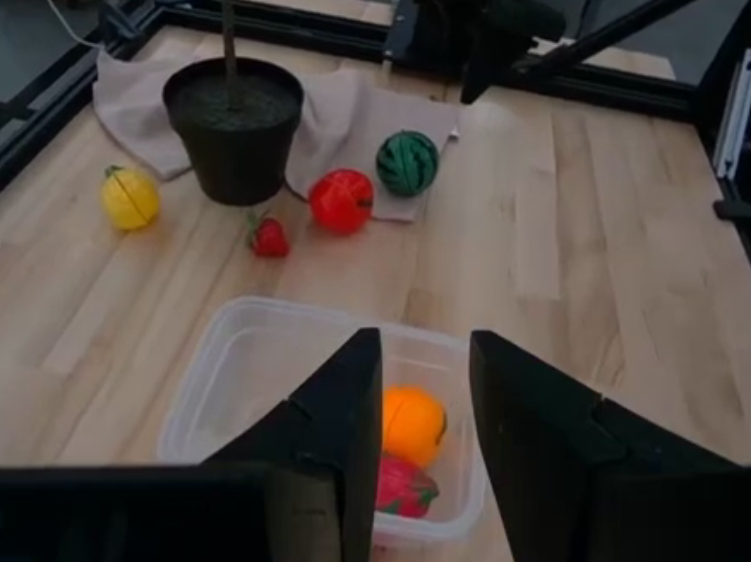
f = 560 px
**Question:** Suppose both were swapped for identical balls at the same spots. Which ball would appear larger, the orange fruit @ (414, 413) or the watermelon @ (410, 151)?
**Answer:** the orange fruit

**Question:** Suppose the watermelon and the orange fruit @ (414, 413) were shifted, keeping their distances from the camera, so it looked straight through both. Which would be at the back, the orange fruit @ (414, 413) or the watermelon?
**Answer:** the watermelon

